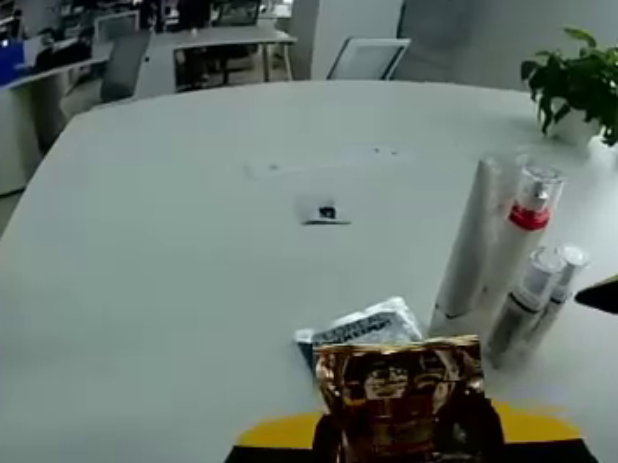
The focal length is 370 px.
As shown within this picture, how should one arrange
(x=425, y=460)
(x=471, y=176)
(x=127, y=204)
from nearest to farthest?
(x=425, y=460), (x=127, y=204), (x=471, y=176)

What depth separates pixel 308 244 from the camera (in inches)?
17.56

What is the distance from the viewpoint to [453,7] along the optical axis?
2.728 meters

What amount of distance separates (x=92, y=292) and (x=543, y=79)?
1.119m

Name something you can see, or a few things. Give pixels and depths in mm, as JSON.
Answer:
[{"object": "green sachet", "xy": [359, 327], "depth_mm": 339}, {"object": "small card", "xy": [322, 211], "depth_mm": 500}, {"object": "white tube", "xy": [464, 244], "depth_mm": 265}, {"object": "round white table", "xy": [134, 244], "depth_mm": 442}, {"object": "red-collared pump bottle", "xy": [524, 230], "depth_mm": 272}, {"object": "gold foil sachet", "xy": [401, 411], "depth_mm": 118}]

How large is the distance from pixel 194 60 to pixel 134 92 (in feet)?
5.763

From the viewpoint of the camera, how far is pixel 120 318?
34.5cm

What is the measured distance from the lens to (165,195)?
536 mm

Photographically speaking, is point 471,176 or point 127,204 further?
point 471,176

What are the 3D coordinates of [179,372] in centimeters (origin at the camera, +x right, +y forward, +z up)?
(-12.0, 29.8, -12.0)

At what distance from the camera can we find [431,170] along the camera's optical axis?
0.624m

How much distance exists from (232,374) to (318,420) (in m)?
0.222

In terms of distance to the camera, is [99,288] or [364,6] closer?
[99,288]

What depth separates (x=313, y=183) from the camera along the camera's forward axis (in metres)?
0.570

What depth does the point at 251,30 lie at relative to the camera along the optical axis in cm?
274.8

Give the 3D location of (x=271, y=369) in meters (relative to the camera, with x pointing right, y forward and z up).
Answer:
(-0.037, 0.304, -0.116)

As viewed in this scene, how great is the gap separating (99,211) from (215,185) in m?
0.192

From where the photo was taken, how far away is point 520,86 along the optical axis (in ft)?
7.796
